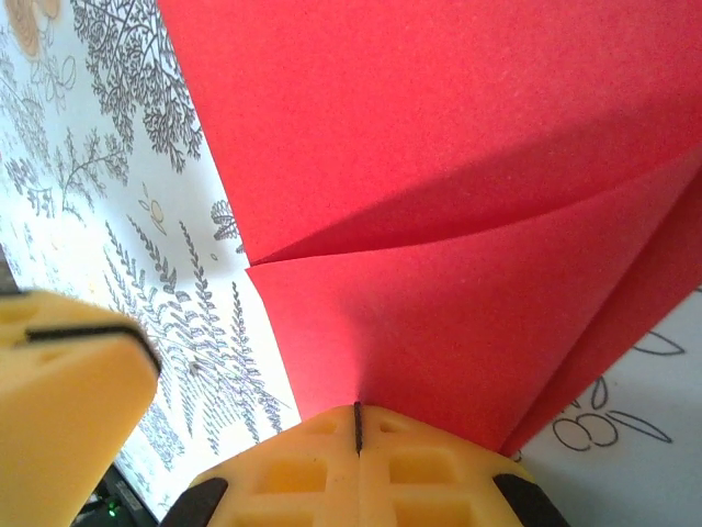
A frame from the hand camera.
* **direct distance the point at (142, 131)–the folded paper seen at (461, 220):** 10.8 cm
* **measured depth of the folded paper seen at (461, 220):** 6.1 cm
* **the point at (546, 467) depth (from camera):** 6.5 cm
* **dist the point at (185, 77) to the point at (667, 428):** 11.2 cm
* **viewer distance to the point at (580, 464):** 6.1 cm
